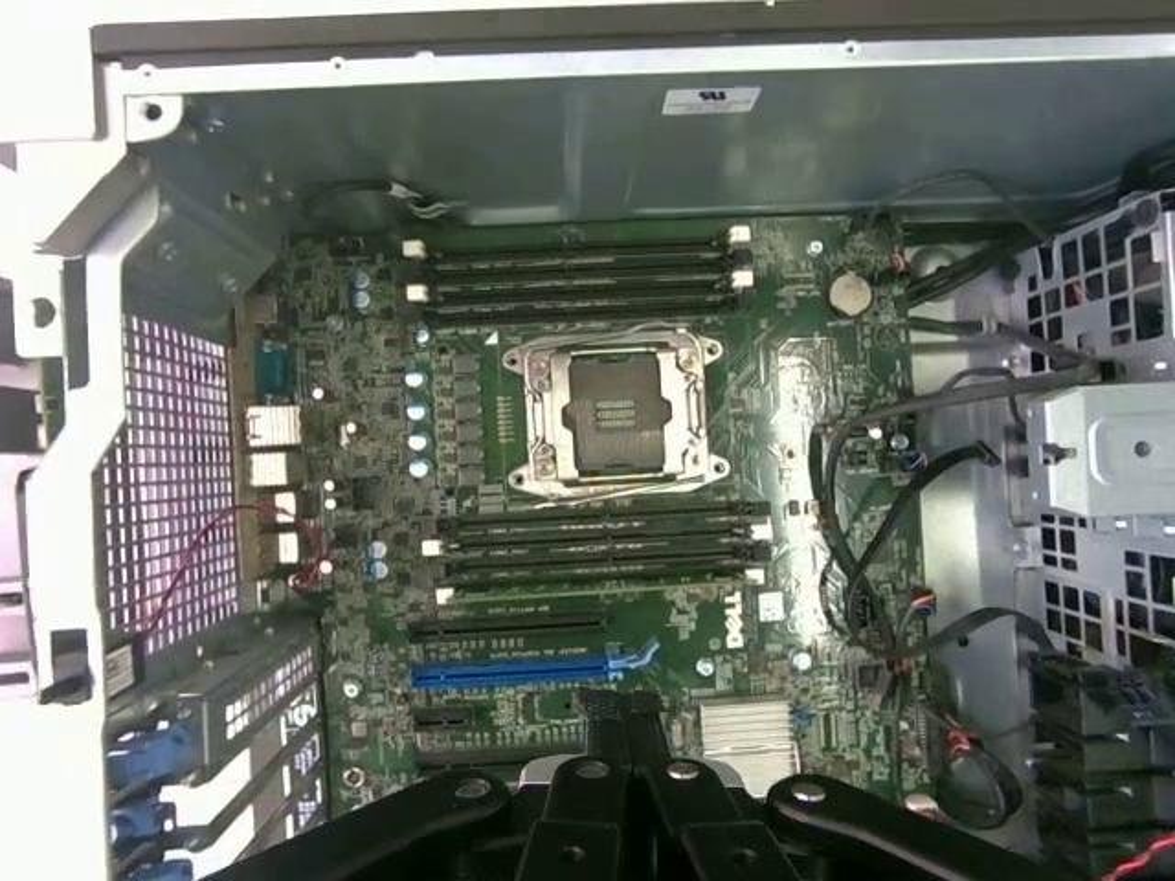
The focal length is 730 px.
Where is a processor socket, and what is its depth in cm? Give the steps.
Pixel: (614, 399)
Opposite edges: (528, 417), (706, 408)
Apparent size = √((706 - 528)² + (417 - 408)²) = 178 px
Actual size ≈ 8.4 cm
Depth = focal length × actual size / apparent size = 730 × 8.4 / 178 = 34.4 cm
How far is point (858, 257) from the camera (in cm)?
35.1
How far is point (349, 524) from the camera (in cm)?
34.2
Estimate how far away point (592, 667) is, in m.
0.336
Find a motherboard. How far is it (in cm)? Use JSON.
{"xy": [557, 421], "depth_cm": 34.1}
